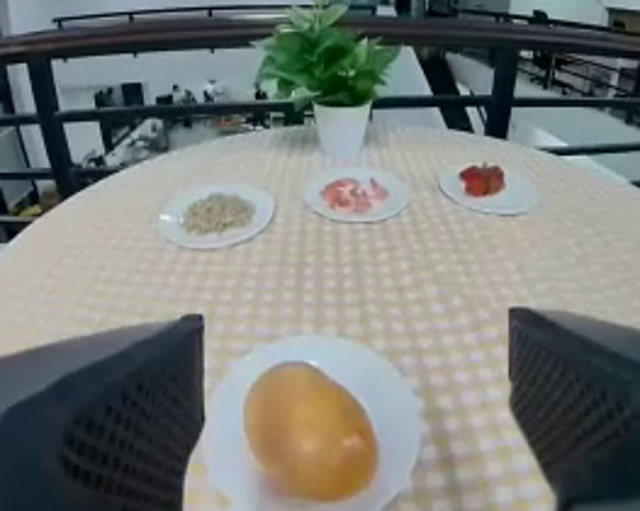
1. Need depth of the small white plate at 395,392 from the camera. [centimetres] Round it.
29 cm
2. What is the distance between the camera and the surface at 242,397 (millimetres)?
297 mm
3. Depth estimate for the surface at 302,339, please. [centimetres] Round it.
34 cm
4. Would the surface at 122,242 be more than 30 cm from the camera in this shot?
Yes
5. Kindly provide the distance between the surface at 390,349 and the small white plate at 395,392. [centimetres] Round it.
5 cm
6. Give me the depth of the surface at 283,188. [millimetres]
561 mm
